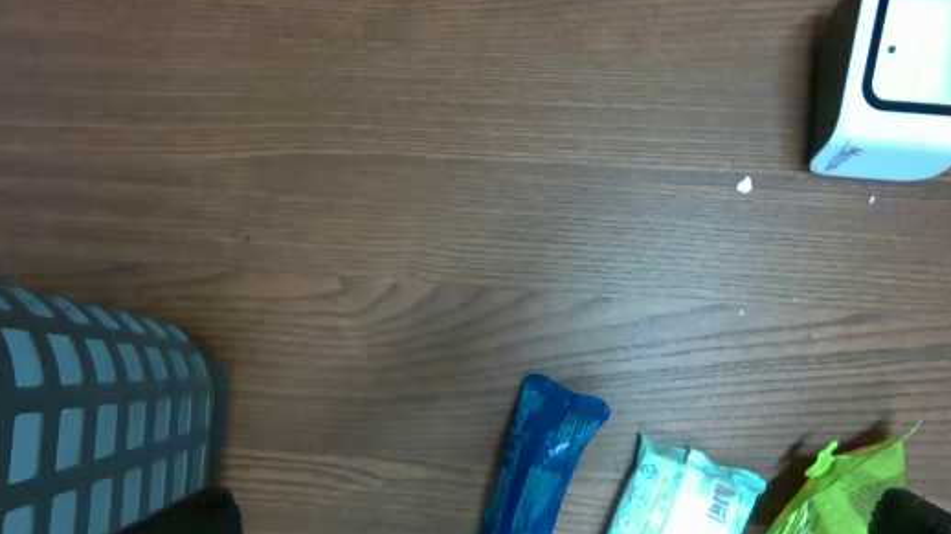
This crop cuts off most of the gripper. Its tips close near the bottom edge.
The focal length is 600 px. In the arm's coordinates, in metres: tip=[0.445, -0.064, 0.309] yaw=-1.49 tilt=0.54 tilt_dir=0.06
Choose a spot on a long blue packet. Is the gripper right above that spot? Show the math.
Long blue packet: pixel (562, 417)
Spot straight below the gripper: (538, 403)
Gap right in the picture ≈ 0.015 m
Gap up in the picture ≈ -0.008 m
Picture right, in the arm's axes = (cos(yaw), sin(yaw)) = (cos(-1.49), sin(-1.49)) = (0.081, -0.997)
Picture up, in the arm's axes = (-sin(yaw), cos(yaw)) = (0.997, 0.081)
Move = gap right × picture right + gap up × picture up = 0.015 × (0.081, -0.997) + (-0.008) × (0.997, 0.081) = (-0.007, -0.016) m
New position = tip + move = (0.445, -0.064) + (-0.007, -0.016) = (0.438, -0.080) m
Distance to move = √((-0.007)² + (-0.016)²) = 0.017 m
Lined up (within 0.02 m)? 0.017 < 0.02, so yes
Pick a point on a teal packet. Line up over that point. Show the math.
Teal packet: pixel (687, 501)
Spot straight below the gripper: (538, 403)
Gap right in the picture ≈ 0.093 m
Gap up in the picture ≈ -0.061 m
Picture right, in the arm's axes = (cos(yaw), sin(yaw)) = (cos(-1.49), sin(-1.49)) = (0.081, -0.997)
Picture up, in the arm's axes = (-sin(yaw), cos(yaw)) = (0.997, 0.081)
Move = gap right × picture right + gap up × picture up = 0.093 × (0.081, -0.997) + (-0.061) × (0.997, 0.081) = (-0.053, -0.098) m
New position = tip + move = (0.445, -0.064) + (-0.053, -0.098) = (0.392, -0.162) m
Distance to move = √((-0.053)² + (-0.098)²) = 0.111 m
Lined up before moving (within 0.02 m)? 0.111 ≥ 0.02, so no
